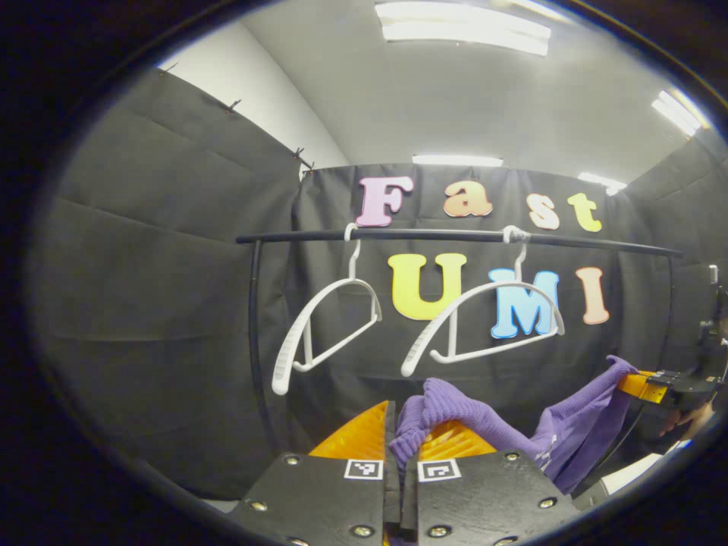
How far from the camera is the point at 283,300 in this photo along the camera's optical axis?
117.1cm

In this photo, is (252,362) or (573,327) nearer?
(252,362)

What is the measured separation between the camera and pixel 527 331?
0.748 metres

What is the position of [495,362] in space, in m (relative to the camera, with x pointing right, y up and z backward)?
(0.483, -0.385, -0.756)

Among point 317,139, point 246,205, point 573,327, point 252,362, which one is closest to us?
point 252,362

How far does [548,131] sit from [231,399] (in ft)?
10.613

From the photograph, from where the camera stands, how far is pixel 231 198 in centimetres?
92.2

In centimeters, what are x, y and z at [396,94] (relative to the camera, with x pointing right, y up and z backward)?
(22.9, 191.5, -168.1)

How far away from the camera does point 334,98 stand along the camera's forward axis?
1849 millimetres

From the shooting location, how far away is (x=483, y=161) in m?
2.280

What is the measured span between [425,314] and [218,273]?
862mm

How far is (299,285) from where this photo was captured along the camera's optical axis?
3.797 feet

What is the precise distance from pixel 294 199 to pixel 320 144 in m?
1.307

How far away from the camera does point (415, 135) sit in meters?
2.250

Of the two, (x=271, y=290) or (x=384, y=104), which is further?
(x=384, y=104)

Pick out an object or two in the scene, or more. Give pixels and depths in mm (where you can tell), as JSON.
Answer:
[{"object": "black rail", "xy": [456, 235], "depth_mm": 333}, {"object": "purple ribbed garment", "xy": [500, 429]}]

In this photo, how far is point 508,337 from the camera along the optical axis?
2.517ft

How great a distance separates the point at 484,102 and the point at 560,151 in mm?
1009
